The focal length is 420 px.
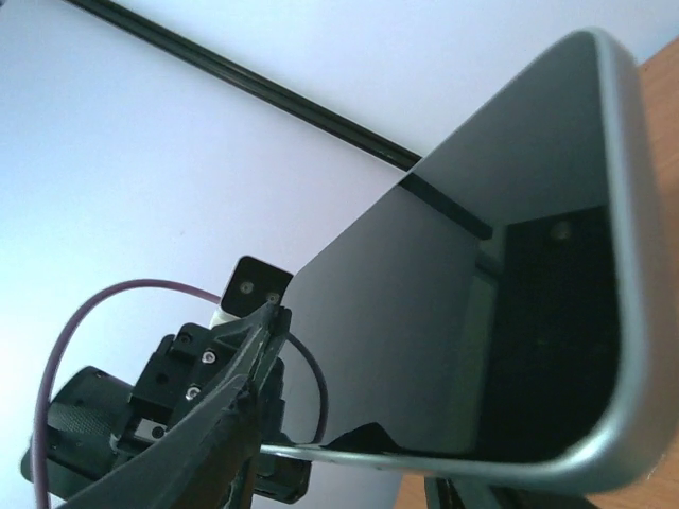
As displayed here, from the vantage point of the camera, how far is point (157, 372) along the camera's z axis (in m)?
0.218

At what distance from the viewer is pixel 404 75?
65.3 centimetres

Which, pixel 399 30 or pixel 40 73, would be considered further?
pixel 40 73

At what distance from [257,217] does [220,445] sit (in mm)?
677

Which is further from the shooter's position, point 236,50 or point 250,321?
point 236,50

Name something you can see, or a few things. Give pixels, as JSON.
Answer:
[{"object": "screen", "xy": [477, 308]}]

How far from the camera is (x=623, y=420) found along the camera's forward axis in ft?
0.140

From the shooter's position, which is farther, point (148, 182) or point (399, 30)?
point (148, 182)

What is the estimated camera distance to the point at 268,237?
72.5cm

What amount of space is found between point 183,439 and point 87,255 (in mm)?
684

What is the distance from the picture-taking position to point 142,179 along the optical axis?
27.49 inches

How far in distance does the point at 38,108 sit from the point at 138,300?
1.212 ft

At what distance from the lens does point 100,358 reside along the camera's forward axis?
61.2 centimetres

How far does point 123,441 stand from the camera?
197 mm

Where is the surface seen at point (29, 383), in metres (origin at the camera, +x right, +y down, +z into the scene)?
(-0.433, 0.183, 0.573)

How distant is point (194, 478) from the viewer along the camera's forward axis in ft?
0.202

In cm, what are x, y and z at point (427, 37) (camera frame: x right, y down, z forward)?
(12.3, -30.1, 57.7)

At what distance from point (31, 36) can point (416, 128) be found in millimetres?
694
